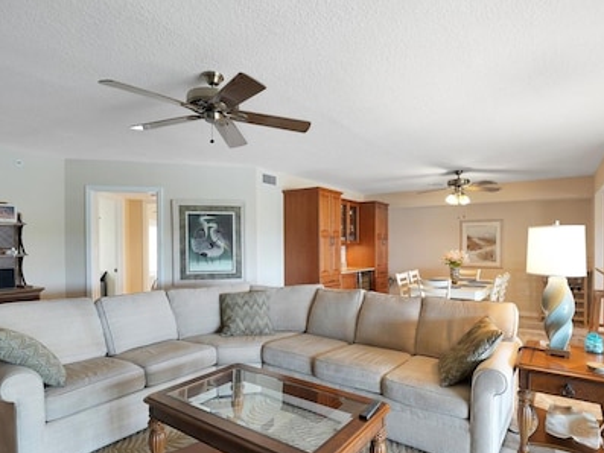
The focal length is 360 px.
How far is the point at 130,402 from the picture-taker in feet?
8.35

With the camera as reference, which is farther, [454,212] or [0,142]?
[454,212]

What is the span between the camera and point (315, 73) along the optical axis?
237 cm

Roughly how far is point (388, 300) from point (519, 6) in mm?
2222

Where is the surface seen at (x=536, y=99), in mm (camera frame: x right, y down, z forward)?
(1761, -937, 2576)

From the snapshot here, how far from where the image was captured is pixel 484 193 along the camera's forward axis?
6.26 m

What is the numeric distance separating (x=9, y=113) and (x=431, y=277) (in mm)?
6527

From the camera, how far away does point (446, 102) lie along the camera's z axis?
2728mm

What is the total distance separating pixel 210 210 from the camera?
5069 millimetres

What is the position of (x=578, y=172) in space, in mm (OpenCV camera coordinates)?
(4210, -805, 5074)

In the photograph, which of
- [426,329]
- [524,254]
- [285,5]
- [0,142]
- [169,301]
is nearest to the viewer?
[285,5]

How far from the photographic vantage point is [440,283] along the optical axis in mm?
4463

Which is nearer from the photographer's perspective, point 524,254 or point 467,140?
point 467,140

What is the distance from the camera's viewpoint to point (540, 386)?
1.83 metres

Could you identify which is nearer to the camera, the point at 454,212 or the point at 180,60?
the point at 180,60

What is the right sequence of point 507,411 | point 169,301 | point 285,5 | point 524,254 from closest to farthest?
point 285,5 → point 507,411 → point 169,301 → point 524,254

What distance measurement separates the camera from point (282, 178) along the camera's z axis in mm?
5713

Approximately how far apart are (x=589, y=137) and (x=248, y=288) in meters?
3.87

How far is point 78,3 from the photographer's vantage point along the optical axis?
1.82m

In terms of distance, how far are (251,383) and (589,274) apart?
582 centimetres

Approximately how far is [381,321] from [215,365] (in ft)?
4.72

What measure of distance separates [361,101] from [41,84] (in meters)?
2.18

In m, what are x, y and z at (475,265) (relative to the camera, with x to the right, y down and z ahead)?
(3.33, 0.76, 6.48)
